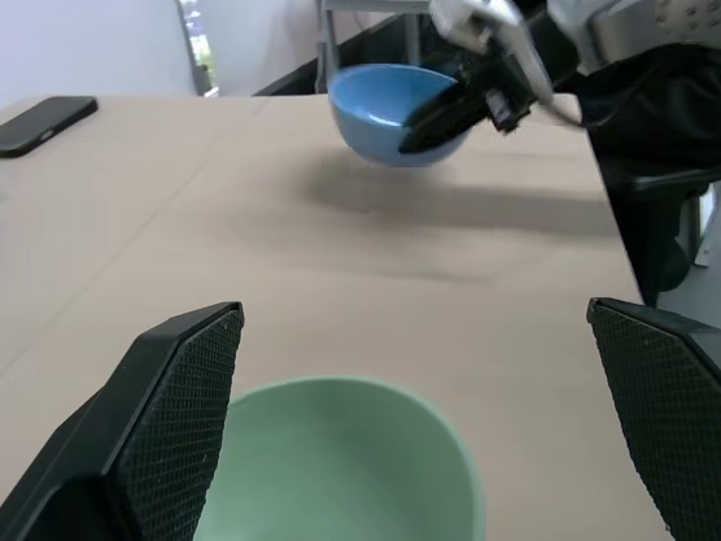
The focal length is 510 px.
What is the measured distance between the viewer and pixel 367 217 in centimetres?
43.1

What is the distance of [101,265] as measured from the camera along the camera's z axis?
419 mm

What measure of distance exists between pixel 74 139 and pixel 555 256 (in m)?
0.605

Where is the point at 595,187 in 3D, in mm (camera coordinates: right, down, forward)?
(204, -72, 440)

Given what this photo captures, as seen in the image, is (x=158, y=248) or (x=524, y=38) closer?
(x=524, y=38)

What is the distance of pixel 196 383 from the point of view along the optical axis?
7.8cm

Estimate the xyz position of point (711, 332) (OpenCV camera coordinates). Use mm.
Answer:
(51, 9, 73)

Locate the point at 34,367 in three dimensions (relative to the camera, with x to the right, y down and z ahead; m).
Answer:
(-0.212, 0.063, 0.333)

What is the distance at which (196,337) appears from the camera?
7.9 centimetres

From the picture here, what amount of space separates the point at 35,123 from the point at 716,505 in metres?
0.805

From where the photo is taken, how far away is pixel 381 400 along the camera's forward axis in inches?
8.40

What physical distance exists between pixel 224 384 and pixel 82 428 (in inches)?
1.25

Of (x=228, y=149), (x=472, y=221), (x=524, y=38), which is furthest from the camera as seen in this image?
(x=228, y=149)

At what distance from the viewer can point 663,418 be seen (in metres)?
0.076

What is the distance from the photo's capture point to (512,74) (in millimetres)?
341

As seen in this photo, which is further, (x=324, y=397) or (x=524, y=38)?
(x=524, y=38)

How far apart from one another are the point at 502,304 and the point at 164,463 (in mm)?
295

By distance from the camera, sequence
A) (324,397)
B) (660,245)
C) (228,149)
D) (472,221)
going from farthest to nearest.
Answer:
(660,245), (228,149), (472,221), (324,397)

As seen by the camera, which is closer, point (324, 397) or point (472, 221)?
point (324, 397)

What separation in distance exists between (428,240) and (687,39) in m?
0.214

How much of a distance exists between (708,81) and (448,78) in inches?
21.62

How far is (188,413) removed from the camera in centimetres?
7.4

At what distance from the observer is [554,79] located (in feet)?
1.183
